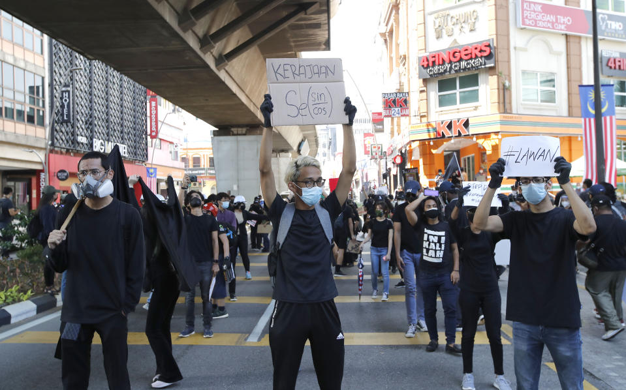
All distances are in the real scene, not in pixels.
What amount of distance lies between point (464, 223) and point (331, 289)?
119 inches

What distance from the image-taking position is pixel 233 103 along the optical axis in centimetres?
1883

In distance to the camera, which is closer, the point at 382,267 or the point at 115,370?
the point at 115,370

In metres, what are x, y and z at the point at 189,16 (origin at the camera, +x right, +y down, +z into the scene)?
(-2.66, -3.85, 10.67)

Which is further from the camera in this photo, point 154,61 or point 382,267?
point 154,61

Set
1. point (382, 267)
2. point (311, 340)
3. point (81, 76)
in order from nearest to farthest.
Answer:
1. point (311, 340)
2. point (382, 267)
3. point (81, 76)

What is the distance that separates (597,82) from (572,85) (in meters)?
12.6

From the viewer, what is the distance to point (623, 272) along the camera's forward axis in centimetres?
655

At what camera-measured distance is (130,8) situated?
9.30 meters

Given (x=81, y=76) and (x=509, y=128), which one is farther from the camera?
(x=81, y=76)

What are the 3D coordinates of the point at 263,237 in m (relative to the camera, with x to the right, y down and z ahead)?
(-1.80, 1.55, 17.94)

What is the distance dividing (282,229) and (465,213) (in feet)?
10.7

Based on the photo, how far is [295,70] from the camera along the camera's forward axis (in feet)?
13.3

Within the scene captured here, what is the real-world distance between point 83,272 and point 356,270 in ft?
33.4

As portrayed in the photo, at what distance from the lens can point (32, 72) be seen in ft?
98.4

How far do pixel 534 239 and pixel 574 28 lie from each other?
25.5 meters

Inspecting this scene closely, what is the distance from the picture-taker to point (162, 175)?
54.0 m

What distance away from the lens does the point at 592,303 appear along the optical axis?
8445mm

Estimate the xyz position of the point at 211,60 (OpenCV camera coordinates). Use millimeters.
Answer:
(-2784, -3691, 13617)

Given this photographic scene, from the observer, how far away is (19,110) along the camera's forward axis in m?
28.5

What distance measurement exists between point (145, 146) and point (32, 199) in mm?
17005

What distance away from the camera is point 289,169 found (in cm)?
350

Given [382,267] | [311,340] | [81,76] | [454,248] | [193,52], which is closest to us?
[311,340]
